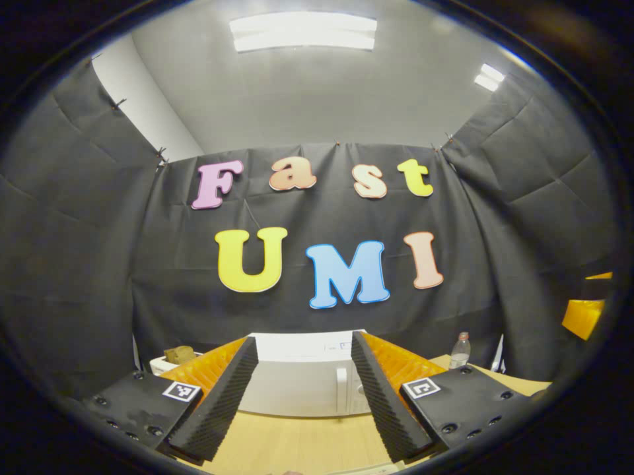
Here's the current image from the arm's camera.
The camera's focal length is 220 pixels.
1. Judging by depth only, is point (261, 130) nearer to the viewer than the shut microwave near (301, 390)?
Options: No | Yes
No
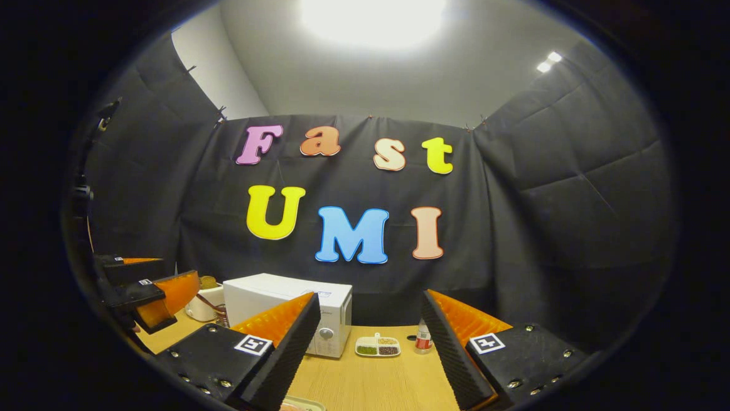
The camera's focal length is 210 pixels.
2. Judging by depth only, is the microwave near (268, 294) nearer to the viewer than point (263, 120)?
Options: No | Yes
Yes
